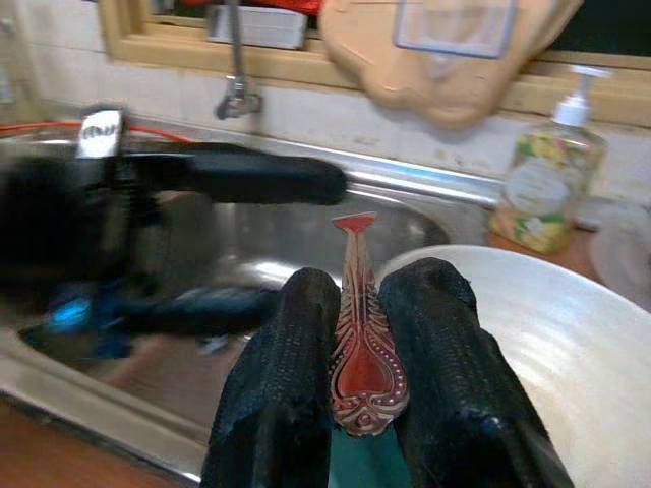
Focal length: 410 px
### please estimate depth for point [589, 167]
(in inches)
15.3 in

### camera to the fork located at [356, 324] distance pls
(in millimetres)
90 mm

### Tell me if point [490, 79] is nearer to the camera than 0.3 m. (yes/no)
no

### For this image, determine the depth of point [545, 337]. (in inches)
9.5 in

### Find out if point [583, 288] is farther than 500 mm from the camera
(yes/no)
no

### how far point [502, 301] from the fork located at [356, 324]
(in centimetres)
19.5 cm

